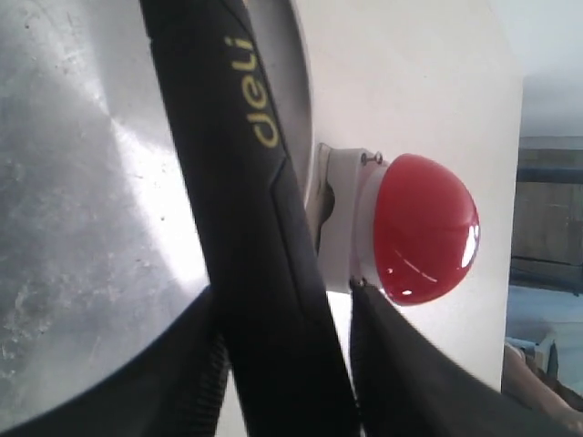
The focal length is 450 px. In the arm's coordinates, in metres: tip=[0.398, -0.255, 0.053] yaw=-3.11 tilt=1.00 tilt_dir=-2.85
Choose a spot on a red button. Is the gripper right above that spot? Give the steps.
Red button: at (424, 228)
Going straight down, the gripper lands at: (136, 275)
Offset right in the image ≈ 0.135 m
Offset up in the image ≈ 0.000 m
Image right, in the arm's axes = (cos(yaw), sin(yaw)) = (cos(-3.11), sin(-3.11)) = (-1.000, -0.032)
Image up, in the arm's axes = (-sin(yaw), cos(yaw)) = (0.032, -1.000)
Move = offset right × image right + offset up × image up = 0.135 × (-1.000, -0.032) + 0.000 × (0.032, -1.000) = (-0.135, -0.004) m
Target = tip + move = (0.398, -0.255) + (-0.135, -0.004) = (0.263, -0.259) m
Length of the move = √((-0.135)² + (-0.004)²) = 0.135 m
Lined up (within 0.02 m)? 0.135 ≥ 0.02, so no
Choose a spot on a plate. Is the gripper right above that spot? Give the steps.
Plate: at (83, 228)
Going straight down, the gripper lands at: (136, 275)
Offset right in the image ≈ -0.016 m
Offset up in the image ≈ 0.020 m
Image right, in the arm's axes = (cos(yaw), sin(yaw)) = (cos(-3.11), sin(-3.11)) = (-1.000, -0.032)
Image up, in the arm's axes = (-sin(yaw), cos(yaw)) = (0.032, -1.000)
Move = offset right × image right + offset up × image up = -0.016 × (-1.000, -0.032) + 0.020 × (0.032, -1.000) = (0.017, -0.019) m
Target = tip + move = (0.398, -0.255) + (0.017, -0.019) = (0.415, -0.274) m
Length of the move = √(0.017² + (-0.019)²) = 0.025 m
Lined up (within 0.02 m)? 0.025 ≥ 0.02, so no
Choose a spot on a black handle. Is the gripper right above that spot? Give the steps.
Black handle: at (245, 181)
Going straight down, the gripper lands at: (136, 275)
Offset right in the image ≈ -0.026 m (as if seen from straight overhead; perspective puts the point's pixel right of the landing spot)
Offset up in the image ≈ 0.039 m
Image right, in the arm's axes = (cos(yaw), sin(yaw)) = (cos(-3.11), sin(-3.11)) = (-1.000, -0.032)
Image up, in the arm's axes = (-sin(yaw), cos(yaw)) = (0.032, -1.000)
Move = offset right × image right + offset up × image up = -0.026 × (-1.000, -0.032) + 0.039 × (0.032, -1.000) = (0.027, -0.038) m
Target = tip + move = (0.398, -0.255) + (0.027, -0.038) = (0.425, -0.293) m
Length of the move = √(0.027² + (-0.038)²) = 0.047 m
Lined up (within 0.02 m)? 0.047 ≥ 0.02, so no
